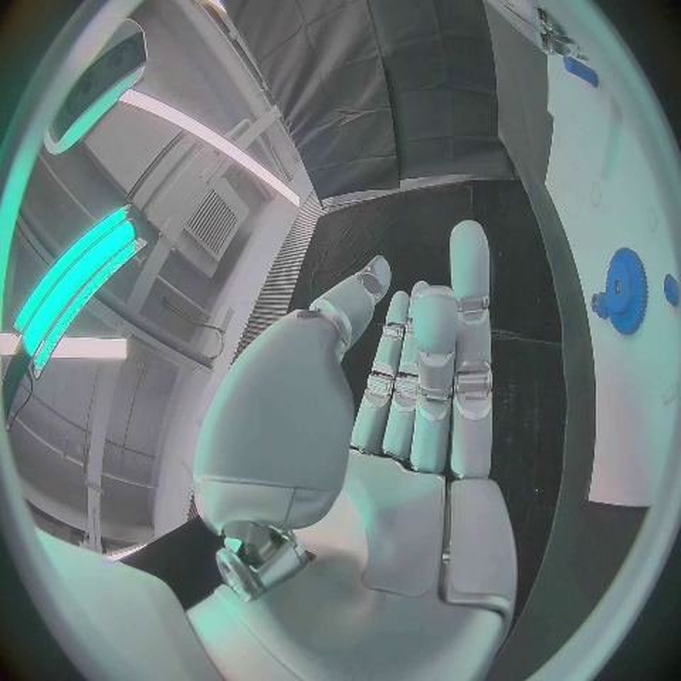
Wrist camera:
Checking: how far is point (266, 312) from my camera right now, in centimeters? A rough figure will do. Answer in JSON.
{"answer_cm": 120}
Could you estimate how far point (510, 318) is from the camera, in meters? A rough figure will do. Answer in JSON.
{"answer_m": 0.60}
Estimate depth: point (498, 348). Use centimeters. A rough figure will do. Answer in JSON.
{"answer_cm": 61}
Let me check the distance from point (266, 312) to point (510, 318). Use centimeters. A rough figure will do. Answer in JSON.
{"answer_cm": 132}
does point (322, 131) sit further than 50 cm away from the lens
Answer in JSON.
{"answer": true}
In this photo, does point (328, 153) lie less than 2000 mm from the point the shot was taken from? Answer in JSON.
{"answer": true}
